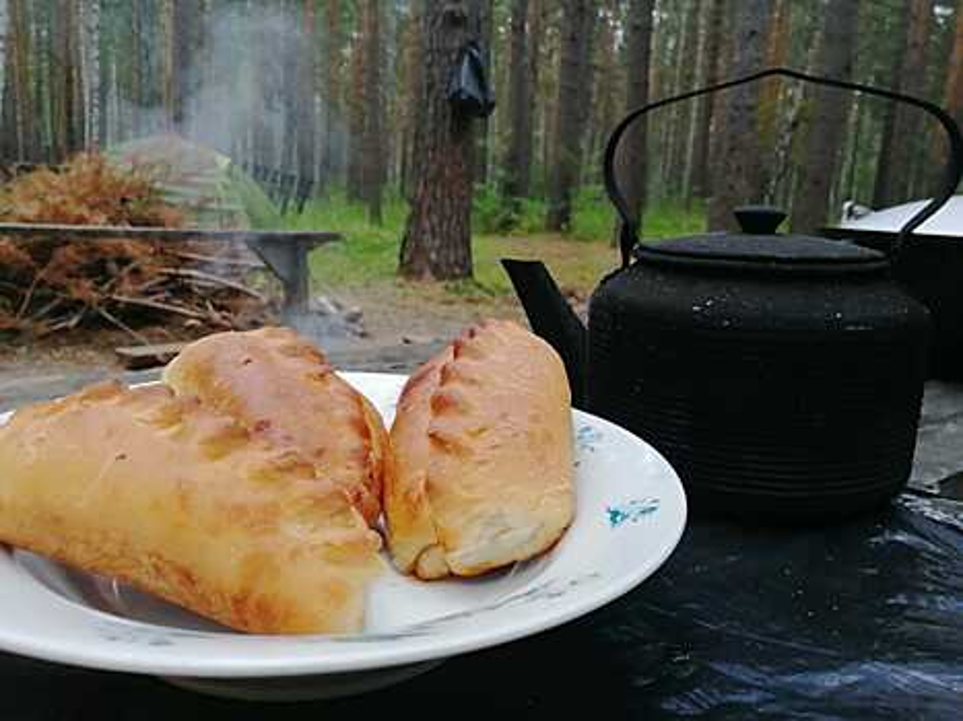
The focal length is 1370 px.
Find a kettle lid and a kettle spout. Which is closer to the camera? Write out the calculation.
Kettle lid: pixel (764, 250), depth ≈ 68.9 cm
Kettle spout: pixel (551, 320), depth ≈ 75.8 cm
Compare the depths: 68.9 < 75.8
Answer: kettle lid
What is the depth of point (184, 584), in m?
0.585
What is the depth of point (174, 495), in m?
0.585
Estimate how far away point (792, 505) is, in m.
0.673
